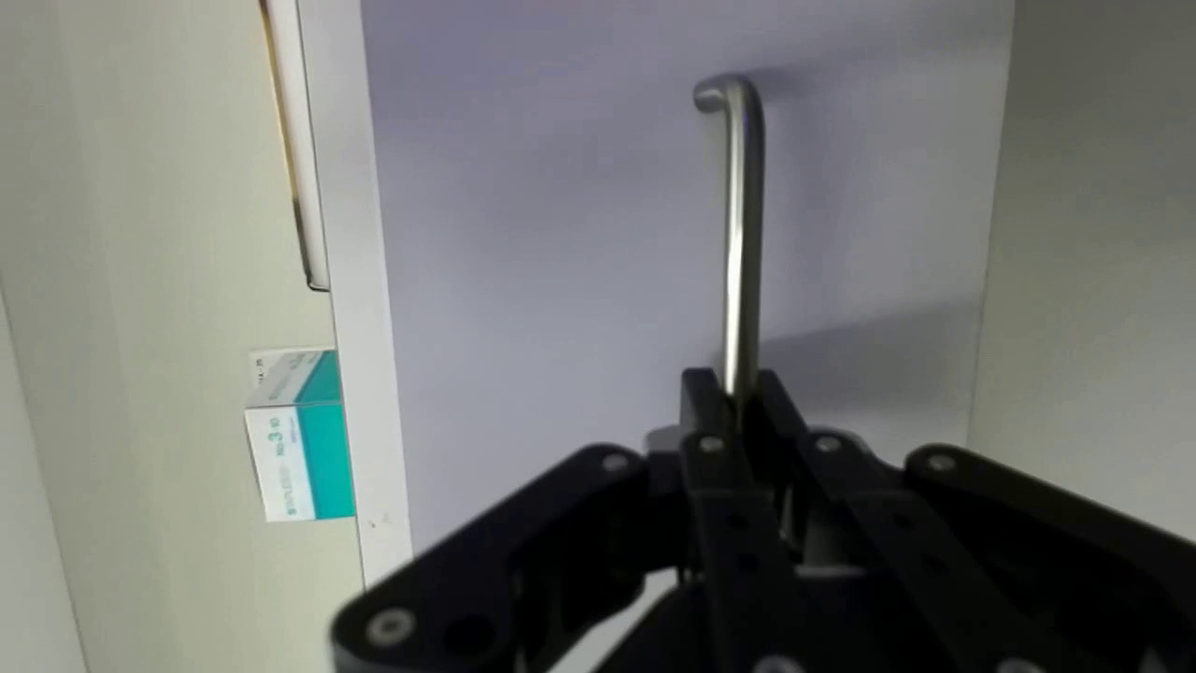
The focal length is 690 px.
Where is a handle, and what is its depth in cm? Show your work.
Location: (724, 94)
Edges: (725, 75), (755, 383)
Apparent size = √((755 − 725)² + (383 − 75)²) = 309 px
Physical size ≈ 7.1 cm
Distance = focal length × physical size / apparent size = 690 × 7.1 / 309 = 15.9 cm
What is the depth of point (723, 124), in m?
0.17
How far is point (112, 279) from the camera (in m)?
0.86
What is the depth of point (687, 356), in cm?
18.1
